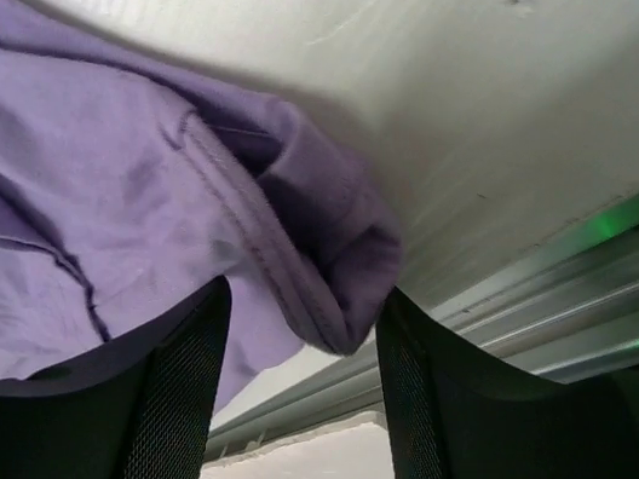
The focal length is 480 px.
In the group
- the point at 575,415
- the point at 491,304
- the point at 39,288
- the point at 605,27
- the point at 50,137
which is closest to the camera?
the point at 575,415

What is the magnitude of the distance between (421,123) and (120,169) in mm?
84

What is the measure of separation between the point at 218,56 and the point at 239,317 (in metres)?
0.090

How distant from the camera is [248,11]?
0.328 feet

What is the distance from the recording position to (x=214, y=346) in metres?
0.127

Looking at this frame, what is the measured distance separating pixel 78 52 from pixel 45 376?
80 mm

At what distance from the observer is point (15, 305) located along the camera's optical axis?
0.203 metres

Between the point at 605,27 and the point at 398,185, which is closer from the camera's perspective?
the point at 605,27

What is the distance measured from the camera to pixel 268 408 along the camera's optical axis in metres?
0.243

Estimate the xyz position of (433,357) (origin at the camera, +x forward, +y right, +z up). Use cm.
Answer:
(8.6, 2.1, -2.1)

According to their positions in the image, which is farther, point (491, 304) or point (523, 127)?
point (491, 304)

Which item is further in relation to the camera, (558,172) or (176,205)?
(176,205)

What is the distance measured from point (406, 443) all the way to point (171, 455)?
0.047 metres

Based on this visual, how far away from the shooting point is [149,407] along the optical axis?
0.262ft

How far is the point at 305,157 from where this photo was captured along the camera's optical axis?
10.9 cm

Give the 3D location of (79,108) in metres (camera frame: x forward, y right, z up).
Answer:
(0.124, -0.063, 0.035)

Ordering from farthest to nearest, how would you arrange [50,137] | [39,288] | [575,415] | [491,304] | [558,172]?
[39,288] > [491,304] > [50,137] > [558,172] > [575,415]

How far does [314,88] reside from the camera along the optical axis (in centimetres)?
10.8

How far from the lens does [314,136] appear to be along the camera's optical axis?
0.108 metres

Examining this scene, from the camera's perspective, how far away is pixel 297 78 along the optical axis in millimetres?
107

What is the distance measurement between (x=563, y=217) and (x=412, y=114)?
0.144 ft

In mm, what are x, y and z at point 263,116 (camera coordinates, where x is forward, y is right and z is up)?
(111, -13, 29)
